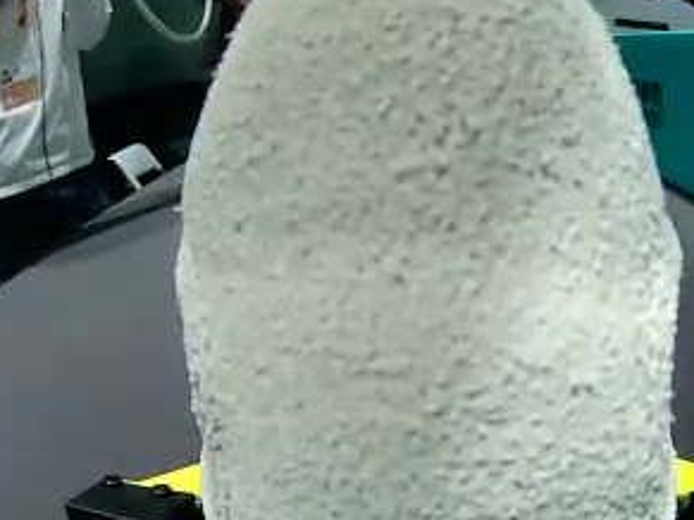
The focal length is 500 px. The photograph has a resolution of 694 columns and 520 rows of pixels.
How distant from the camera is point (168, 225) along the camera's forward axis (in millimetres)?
478

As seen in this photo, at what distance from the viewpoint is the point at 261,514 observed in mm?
57

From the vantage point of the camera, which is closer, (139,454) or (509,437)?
(509,437)

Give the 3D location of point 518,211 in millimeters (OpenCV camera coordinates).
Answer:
(18, -5, 52)

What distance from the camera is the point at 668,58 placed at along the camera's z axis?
342 millimetres

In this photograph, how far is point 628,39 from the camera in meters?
0.412

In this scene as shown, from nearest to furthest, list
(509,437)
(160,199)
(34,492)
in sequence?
(509,437) < (34,492) < (160,199)

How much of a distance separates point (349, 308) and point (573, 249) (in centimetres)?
2.6

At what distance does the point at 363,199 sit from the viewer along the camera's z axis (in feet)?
0.177

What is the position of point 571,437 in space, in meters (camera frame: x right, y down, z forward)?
(0.024, 0.020, 0.049)

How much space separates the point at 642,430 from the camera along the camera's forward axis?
0.165ft

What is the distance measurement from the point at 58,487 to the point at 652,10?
2.957m

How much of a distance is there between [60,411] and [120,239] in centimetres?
29.5

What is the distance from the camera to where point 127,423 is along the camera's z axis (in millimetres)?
189

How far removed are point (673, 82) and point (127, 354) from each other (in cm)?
44.5

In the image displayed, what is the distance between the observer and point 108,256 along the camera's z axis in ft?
1.383

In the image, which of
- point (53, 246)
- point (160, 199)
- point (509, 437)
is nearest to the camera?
point (509, 437)

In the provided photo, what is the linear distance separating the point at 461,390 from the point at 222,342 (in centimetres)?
2.9

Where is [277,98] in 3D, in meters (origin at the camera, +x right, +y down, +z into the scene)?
(-0.008, -0.018, 0.056)

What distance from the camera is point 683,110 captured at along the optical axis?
33.5 centimetres

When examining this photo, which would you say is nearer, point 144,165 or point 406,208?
point 406,208

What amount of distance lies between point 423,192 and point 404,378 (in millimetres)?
20

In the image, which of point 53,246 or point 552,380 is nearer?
point 552,380
